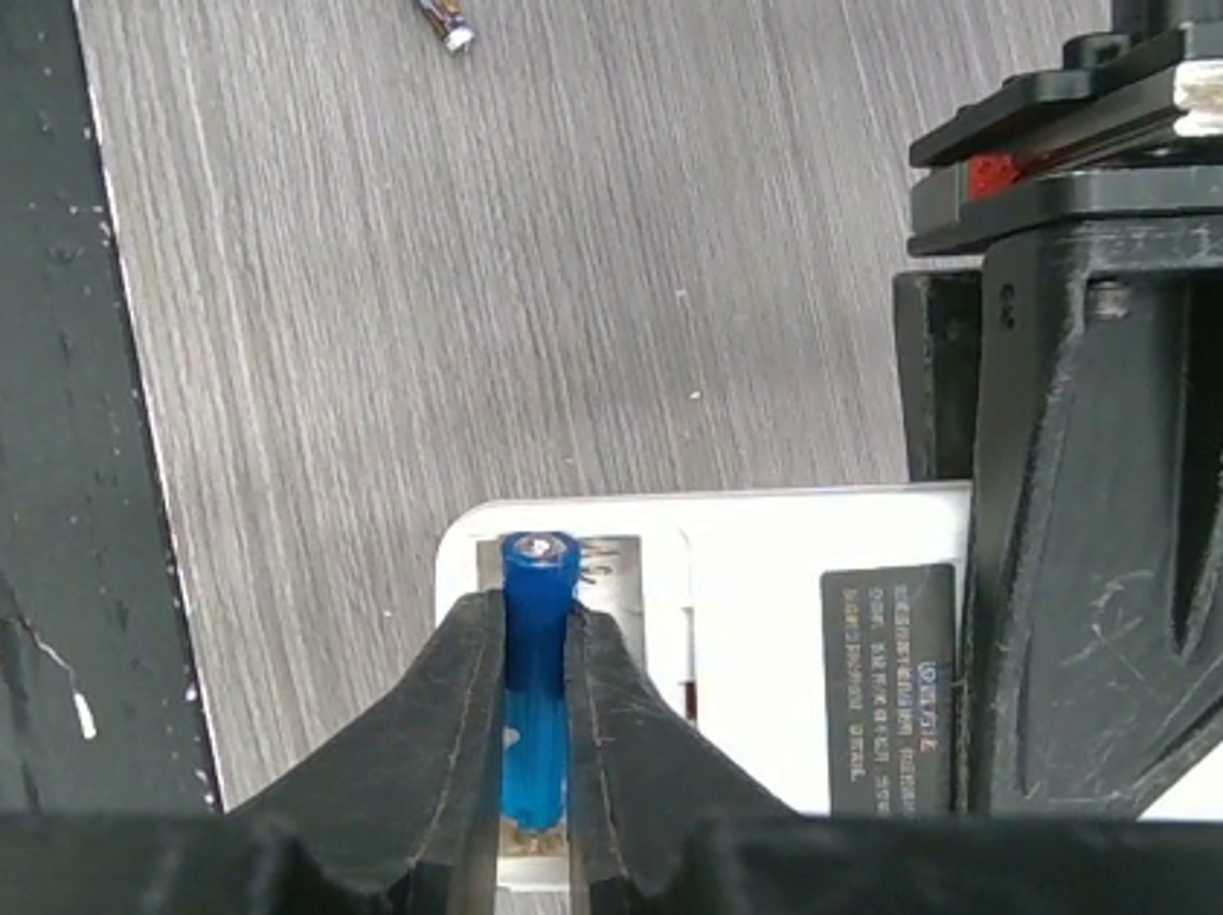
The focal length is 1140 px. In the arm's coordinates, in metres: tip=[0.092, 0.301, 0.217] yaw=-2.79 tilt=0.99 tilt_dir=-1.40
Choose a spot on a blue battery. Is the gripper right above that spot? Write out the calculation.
Blue battery: at (538, 559)
Spot straight below the gripper: (360, 598)
Offset right in the image: about -0.003 m
Offset up in the image: about 0.009 m
Image right, in the arm's axes = (cos(yaw), sin(yaw)) = (cos(-2.79), sin(-2.79)) = (-0.939, -0.344)
Image up, in the arm's axes = (-sin(yaw), cos(yaw)) = (0.344, -0.939)
Move = offset right * image right + offset up * image up = -0.003 * (-0.939, -0.344) + 0.009 * (0.344, -0.939) = (0.006, -0.007) m
Target = tip + move = (0.092, 0.301) + (0.006, -0.007) = (0.098, 0.294) m
Distance to move = sqrt(0.006^2 + (-0.007)^2) = 0.009 m
Lined up (within 0.02 m)? 0.009 < 0.02, so yes
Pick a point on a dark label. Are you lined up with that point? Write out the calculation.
Dark label: at (887, 617)
Spot straight below the gripper: (360, 598)
Offset right in the image: about 0.043 m
Offset up in the image: about 0.001 m
Image right, in the arm's axes = (cos(yaw), sin(yaw)) = (cos(-2.79), sin(-2.79)) = (-0.939, -0.344)
Image up, in the arm's axes = (-sin(yaw), cos(yaw)) = (0.344, -0.939)
Move = offset right * image right + offset up * image up = 0.043 * (-0.939, -0.344) + 0.001 * (0.344, -0.939) = (-0.040, -0.016) m
Target = tip + move = (0.092, 0.301) + (-0.040, -0.016) = (0.052, 0.285) m
Distance to move = sqrt((-0.040)^2 + (-0.016)^2) = 0.043 m
Lined up (within 0.02 m)? 0.043 >= 0.02, so no
